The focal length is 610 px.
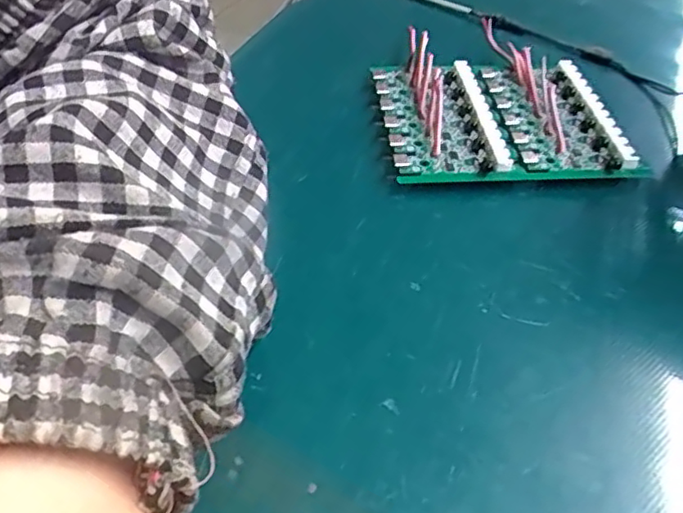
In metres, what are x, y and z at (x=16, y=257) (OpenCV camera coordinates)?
(-0.074, 0.000, 0.141)

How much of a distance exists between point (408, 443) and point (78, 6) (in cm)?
19.4

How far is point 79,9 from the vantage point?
0.728 ft

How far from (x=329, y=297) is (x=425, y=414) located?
0.063m

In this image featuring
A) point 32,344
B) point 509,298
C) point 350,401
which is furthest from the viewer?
point 509,298

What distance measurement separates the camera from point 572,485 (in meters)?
0.199

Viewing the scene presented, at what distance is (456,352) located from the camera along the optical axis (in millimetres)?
233

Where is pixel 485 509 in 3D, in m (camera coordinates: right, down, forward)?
(0.045, 0.079, 0.193)

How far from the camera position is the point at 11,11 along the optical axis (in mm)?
219

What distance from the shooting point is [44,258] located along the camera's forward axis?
141mm

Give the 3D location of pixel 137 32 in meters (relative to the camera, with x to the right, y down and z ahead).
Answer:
(-0.077, -0.085, 0.233)

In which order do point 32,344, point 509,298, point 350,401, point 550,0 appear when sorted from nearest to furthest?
point 32,344 < point 350,401 < point 509,298 < point 550,0

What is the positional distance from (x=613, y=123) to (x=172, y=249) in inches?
10.15

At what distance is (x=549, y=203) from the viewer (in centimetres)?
29.9

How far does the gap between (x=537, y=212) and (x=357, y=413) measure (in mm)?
142

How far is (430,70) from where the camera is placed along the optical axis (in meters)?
0.350

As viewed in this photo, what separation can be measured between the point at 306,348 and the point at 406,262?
6.2cm

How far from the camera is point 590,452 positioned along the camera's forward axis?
20.8cm

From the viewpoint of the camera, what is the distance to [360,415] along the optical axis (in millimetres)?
214

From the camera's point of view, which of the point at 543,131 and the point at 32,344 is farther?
the point at 543,131

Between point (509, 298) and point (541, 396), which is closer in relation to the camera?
point (541, 396)

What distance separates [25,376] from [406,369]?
137 millimetres
